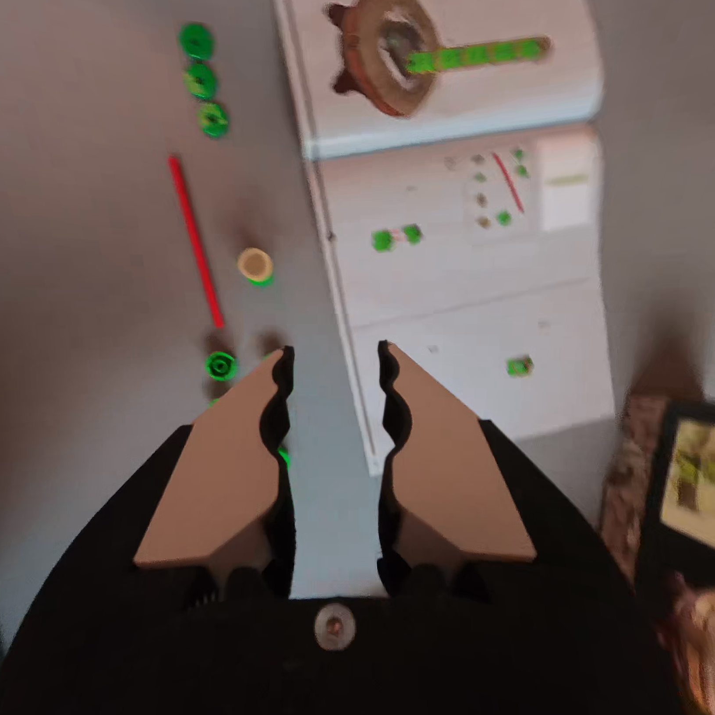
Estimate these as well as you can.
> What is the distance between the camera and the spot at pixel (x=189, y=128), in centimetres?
20
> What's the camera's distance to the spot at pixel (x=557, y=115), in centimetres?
23
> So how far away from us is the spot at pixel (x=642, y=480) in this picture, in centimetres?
23
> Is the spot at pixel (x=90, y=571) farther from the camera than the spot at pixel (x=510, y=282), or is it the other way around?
spot at pixel (x=510, y=282)
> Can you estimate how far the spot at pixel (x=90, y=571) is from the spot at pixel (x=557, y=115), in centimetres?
30
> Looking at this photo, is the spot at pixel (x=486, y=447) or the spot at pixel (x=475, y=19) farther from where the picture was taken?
spot at pixel (x=475, y=19)
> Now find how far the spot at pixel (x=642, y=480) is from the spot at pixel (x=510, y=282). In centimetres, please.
15
